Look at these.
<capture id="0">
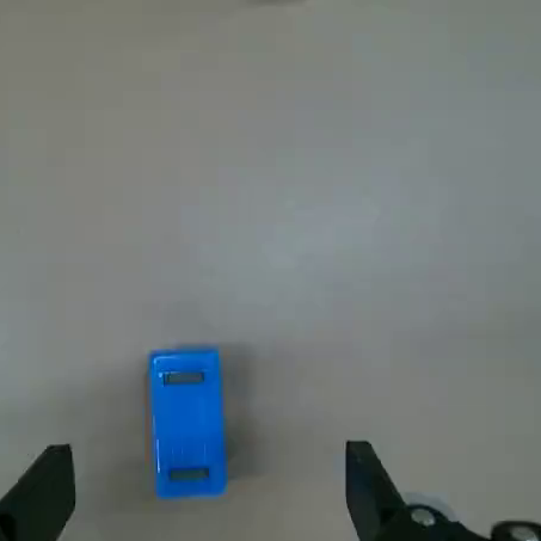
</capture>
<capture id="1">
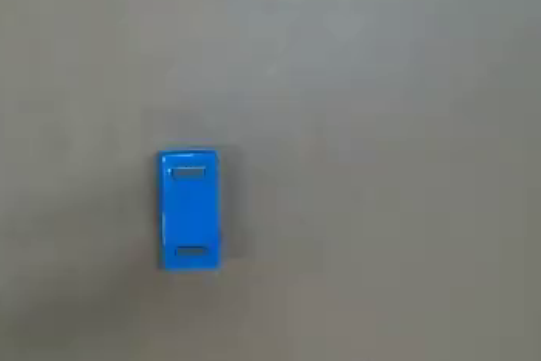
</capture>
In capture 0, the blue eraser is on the left.
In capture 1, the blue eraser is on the left.
